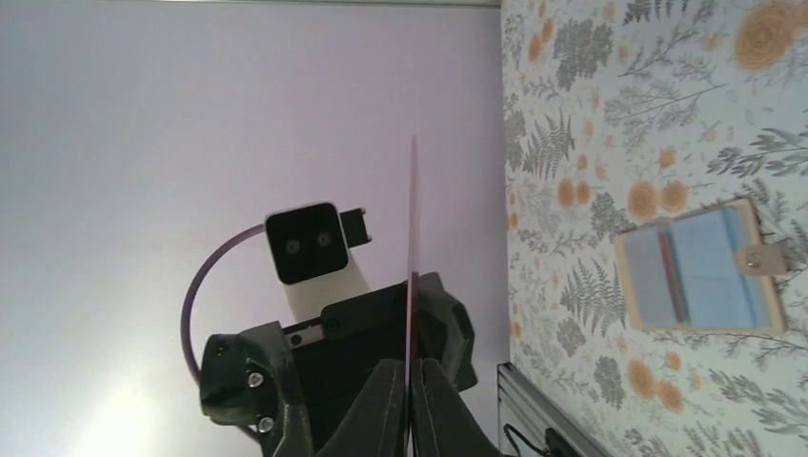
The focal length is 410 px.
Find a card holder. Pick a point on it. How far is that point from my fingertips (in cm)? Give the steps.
Where the fingertips would meet: pixel (414, 377), depth ≈ 9.5 cm
Card holder: pixel (699, 267), depth ≈ 34.8 cm
Forward = object depth − fingertip depth = 34.8 − 9.5 = 25.3 cm
Right of the fingertips ≈ 25.1 cm
Down from the fingertips ≈ -0.4 cm
Distance = √(forward² + right² + down²) = √(25.3² + 25.1² + (-0.4)²) = 35.6 cm
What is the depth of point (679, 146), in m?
0.377
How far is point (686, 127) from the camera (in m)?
0.368
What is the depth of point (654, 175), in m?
0.410
